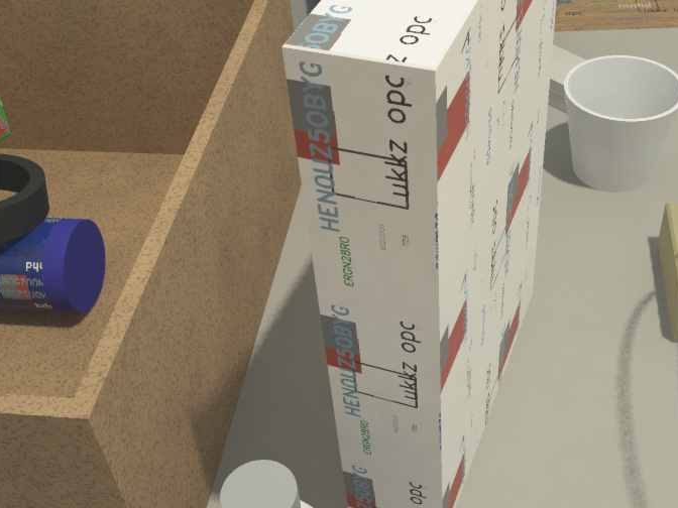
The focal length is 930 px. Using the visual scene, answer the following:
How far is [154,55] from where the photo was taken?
0.724m

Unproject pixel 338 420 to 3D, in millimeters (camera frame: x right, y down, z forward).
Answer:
(0, 83, 466)

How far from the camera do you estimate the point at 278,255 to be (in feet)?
2.248

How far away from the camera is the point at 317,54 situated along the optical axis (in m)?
0.319

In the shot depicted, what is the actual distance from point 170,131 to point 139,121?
0.084 ft

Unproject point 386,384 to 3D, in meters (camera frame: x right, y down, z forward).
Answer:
(0.022, 0.060, 0.430)

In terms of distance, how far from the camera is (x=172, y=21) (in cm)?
70.1

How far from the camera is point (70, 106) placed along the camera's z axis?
772 millimetres

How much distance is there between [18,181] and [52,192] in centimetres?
9.8

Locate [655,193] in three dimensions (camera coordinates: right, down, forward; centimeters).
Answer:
(24.4, -4.7, 70.7)

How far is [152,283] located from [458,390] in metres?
0.157

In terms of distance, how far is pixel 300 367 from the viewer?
0.610m

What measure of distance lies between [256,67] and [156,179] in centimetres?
19.8

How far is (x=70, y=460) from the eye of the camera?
1.316ft

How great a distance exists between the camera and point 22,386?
615 mm

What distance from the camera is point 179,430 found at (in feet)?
1.595
